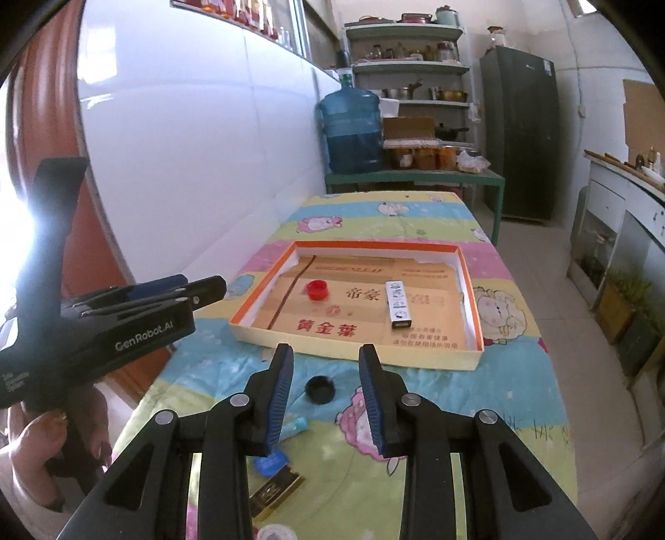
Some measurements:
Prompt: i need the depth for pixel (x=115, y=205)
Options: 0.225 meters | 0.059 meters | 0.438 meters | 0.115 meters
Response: 0.225 meters

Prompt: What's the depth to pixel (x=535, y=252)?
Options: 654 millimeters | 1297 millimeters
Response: 1297 millimeters

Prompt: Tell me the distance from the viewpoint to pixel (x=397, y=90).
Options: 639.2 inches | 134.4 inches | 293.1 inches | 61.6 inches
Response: 61.6 inches

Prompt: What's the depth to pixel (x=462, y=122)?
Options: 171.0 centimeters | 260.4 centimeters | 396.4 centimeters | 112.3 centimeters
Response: 171.0 centimeters

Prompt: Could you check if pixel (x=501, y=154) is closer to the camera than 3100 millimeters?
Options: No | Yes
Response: Yes

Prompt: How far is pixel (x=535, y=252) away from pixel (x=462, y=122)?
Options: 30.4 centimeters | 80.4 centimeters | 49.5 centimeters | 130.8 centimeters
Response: 130.8 centimeters

